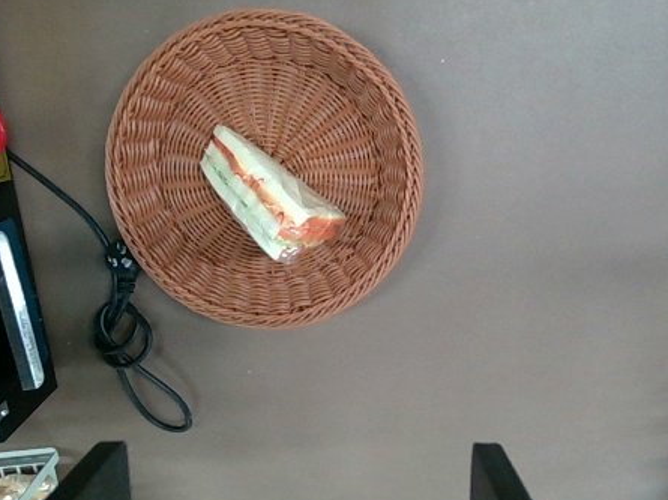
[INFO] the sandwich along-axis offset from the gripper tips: 347 mm
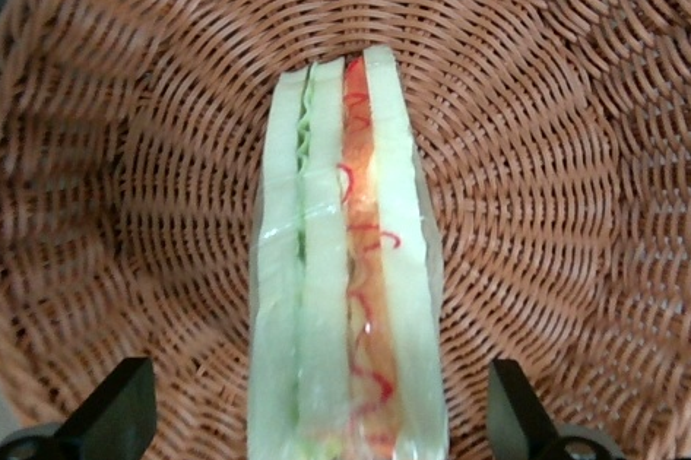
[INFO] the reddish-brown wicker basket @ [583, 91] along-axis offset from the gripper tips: 91 mm
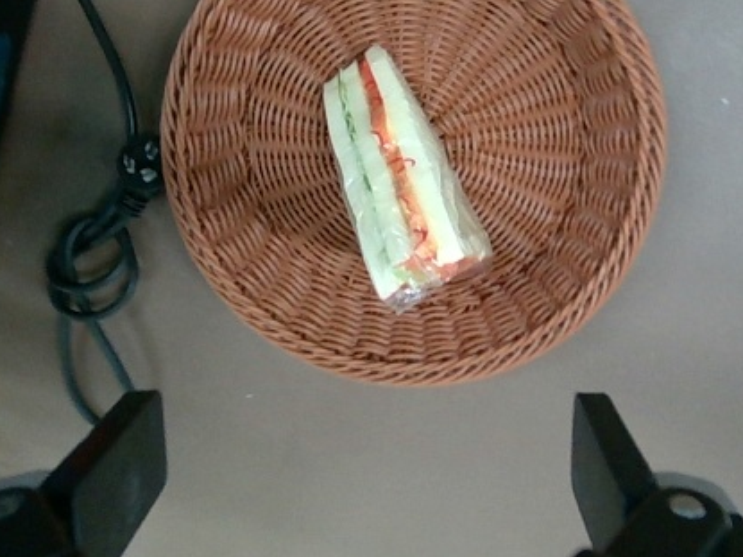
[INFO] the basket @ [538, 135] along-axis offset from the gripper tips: 282 mm
